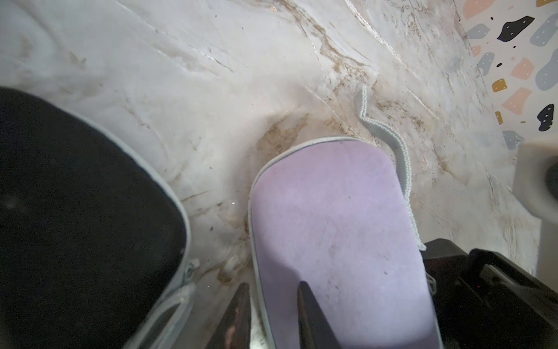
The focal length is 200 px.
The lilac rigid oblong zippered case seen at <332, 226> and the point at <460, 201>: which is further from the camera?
point at <460, 201>

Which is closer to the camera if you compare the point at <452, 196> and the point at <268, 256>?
point at <268, 256>

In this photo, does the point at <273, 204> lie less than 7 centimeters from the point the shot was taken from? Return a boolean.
false

